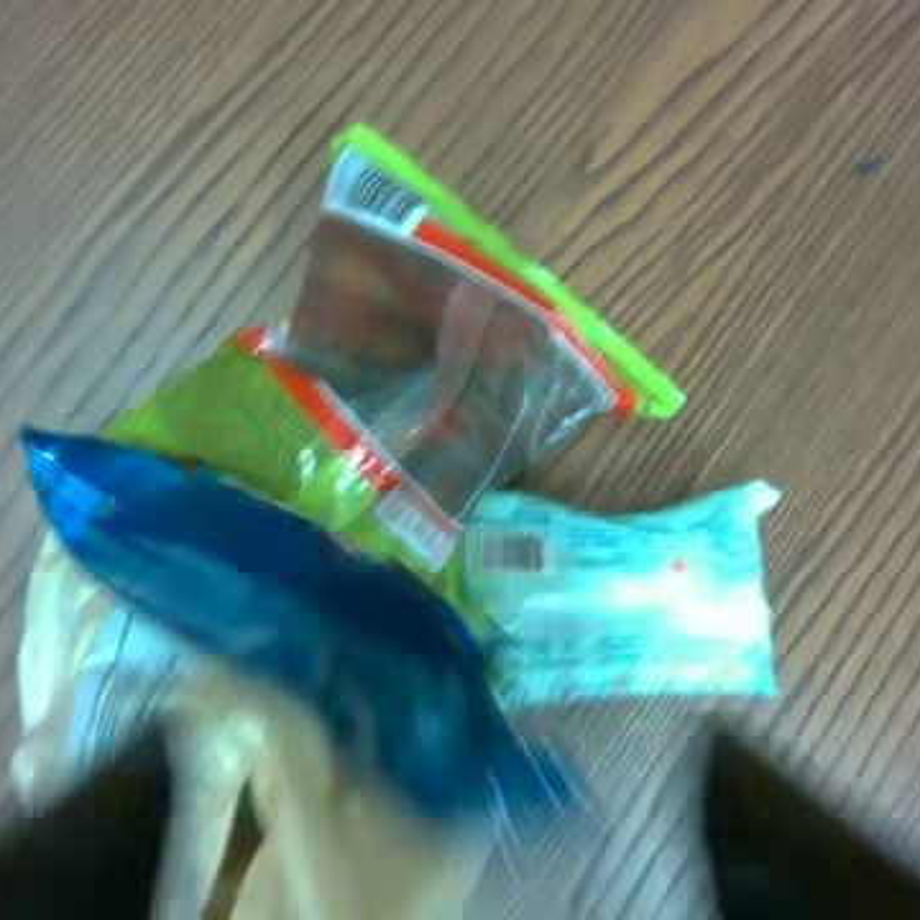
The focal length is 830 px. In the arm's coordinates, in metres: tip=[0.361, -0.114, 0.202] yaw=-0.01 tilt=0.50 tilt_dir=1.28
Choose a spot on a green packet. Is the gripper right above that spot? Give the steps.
Green packet: at (371, 407)
Where the gripper would land: (355, 596)
Gap right in the picture: about 0.003 m
Gap up in the picture: about 0.059 m
Picture right, in the arm's axes = (cos(yaw), sin(yaw)) = (cos(-0.01), sin(-0.01)) = (1.000, -0.010)
Picture up, in the arm's axes = (-sin(yaw), cos(yaw)) = (0.010, 1.000)
Move = gap right * picture right + gap up * picture up = 0.003 * (1.000, -0.010) + 0.059 * (0.010, 1.000) = (0.004, 0.059) m
Goal = tip + move = (0.361, -0.114) + (0.004, 0.059) = (0.365, -0.055) m
Length of the move = sqrt(0.004^2 + 0.059^2) = 0.059 m
Lined up (within 0.02 m)? 0.059 >= 0.02, so no
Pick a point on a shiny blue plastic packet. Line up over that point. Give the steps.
Shiny blue plastic packet: at (320, 622)
Where the gripper would land: (355, 596)
Gap right in the picture: about -0.011 m
Gap up in the picture: about -0.008 m
Picture right, in the arm's axes = (cos(yaw), sin(yaw)) = (cos(-0.01), sin(-0.01)) = (1.000, -0.010)
Picture up, in the arm's axes = (-sin(yaw), cos(yaw)) = (0.010, 1.000)
Move = gap right * picture right + gap up * picture up = -0.011 * (1.000, -0.010) + (-0.008) * (0.010, 1.000) = (-0.011, -0.008) m
Goal = tip + move = (0.361, -0.114) + (-0.011, -0.008) = (0.350, -0.122) m
Length of the move = sqrt((-0.011)^2 + (-0.008)^2) = 0.014 m
Lined up to begin with (within 0.02 m)? 0.014 < 0.02, so yes
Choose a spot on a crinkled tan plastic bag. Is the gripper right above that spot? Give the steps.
Crinkled tan plastic bag: at (80, 673)
Where the gripper would land: (355, 596)
Gap right in the picture: about -0.086 m
Gap up in the picture: about -0.026 m
Picture right, in the arm's axes = (cos(yaw), sin(yaw)) = (cos(-0.01), sin(-0.01)) = (1.000, -0.010)
Picture up, in the arm's axes = (-sin(yaw), cos(yaw)) = (0.010, 1.000)
Move = gap right * picture right + gap up * picture up = -0.086 * (1.000, -0.010) + (-0.026) * (0.010, 1.000) = (-0.086, -0.025) m
Goal = tip + move = (0.361, -0.114) + (-0.086, -0.025) = (0.275, -0.139) m
Length of the move = sqrt((-0.086)^2 + (-0.025)^2) = 0.090 m
Lined up (within 0.02 m)? 0.090 >= 0.02, so no
